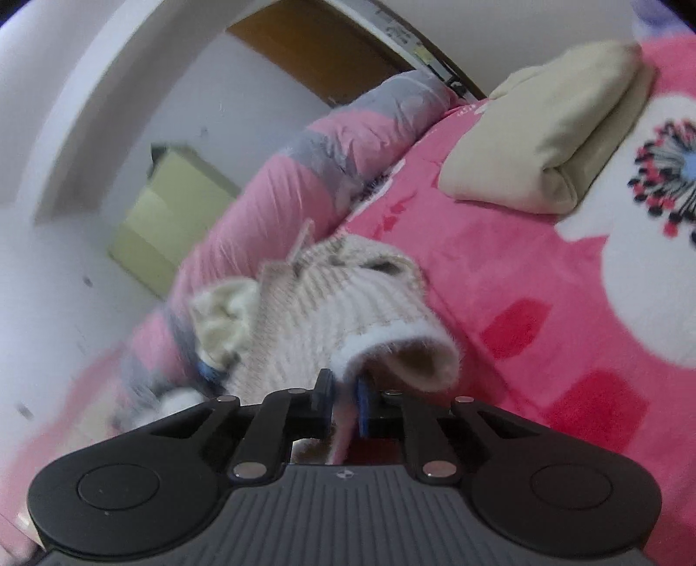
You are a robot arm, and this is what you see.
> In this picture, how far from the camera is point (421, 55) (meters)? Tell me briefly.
I'd estimate 2.00 m.
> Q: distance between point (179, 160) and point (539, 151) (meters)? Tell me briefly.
Roughly 2.49 m.
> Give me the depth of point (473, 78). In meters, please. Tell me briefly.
I'd estimate 1.51 m.
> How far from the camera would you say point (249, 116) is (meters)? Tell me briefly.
2.23 m or so.
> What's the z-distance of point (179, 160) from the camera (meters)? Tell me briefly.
Depth: 2.06 m.
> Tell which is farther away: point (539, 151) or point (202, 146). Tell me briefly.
Farther: point (202, 146)
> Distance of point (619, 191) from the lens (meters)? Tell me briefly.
The camera is 0.16 m from point (619, 191).
